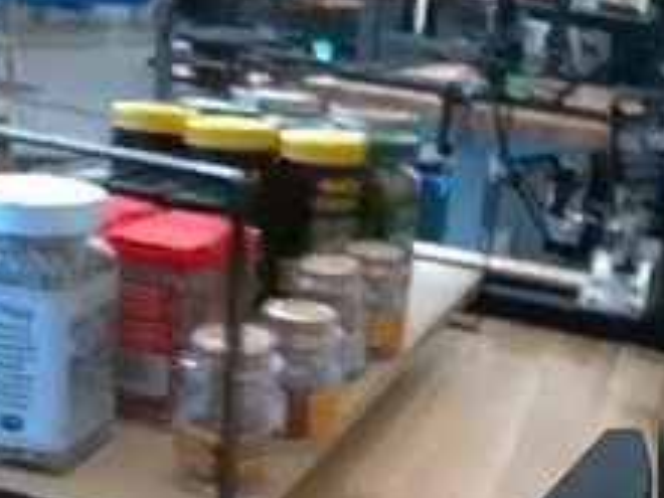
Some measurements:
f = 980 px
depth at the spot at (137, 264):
0.440 m
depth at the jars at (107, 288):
0.412 m
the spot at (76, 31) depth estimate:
4.027 m
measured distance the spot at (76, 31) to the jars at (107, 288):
3.800 m
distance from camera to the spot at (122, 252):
0.443 m
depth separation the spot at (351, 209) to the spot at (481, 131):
1.416 m
